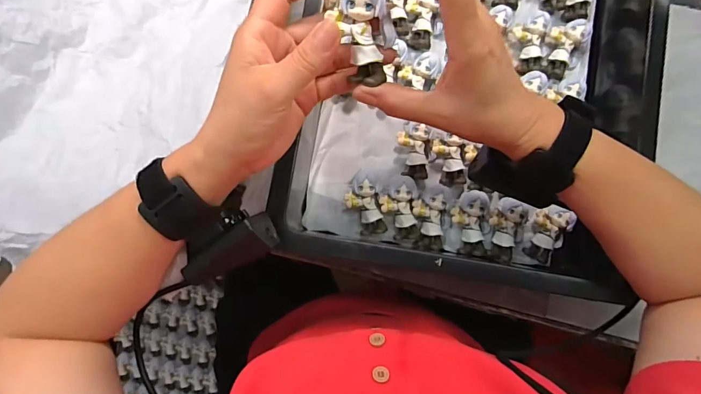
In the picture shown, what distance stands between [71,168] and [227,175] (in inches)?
8.17

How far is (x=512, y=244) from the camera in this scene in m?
0.377

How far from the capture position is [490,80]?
24.6 centimetres

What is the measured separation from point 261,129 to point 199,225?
82mm

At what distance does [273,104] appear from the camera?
23.4 cm

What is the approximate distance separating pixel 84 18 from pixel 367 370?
0.422 m

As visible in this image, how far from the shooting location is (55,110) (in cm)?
40.0

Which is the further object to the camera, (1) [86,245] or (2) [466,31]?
(1) [86,245]

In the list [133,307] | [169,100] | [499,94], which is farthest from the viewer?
[169,100]

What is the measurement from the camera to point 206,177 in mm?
249

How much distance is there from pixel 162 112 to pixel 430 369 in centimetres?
31.1

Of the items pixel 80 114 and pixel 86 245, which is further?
pixel 80 114

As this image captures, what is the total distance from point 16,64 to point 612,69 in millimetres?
572

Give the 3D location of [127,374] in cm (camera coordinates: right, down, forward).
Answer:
(-49.3, 39.5, 91.1)

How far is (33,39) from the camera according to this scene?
1.277ft

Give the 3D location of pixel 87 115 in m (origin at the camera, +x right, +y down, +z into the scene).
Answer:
(-0.245, -0.076, 0.390)

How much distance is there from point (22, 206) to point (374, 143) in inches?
11.82

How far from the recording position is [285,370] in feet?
0.873

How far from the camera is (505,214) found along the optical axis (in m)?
0.384

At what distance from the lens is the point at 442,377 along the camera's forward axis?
25.9cm

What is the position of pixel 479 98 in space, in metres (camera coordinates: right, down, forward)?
(0.080, -0.061, 0.249)

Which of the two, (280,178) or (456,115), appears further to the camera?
(280,178)

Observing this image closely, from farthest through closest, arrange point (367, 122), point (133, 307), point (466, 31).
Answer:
1. point (367, 122)
2. point (133, 307)
3. point (466, 31)
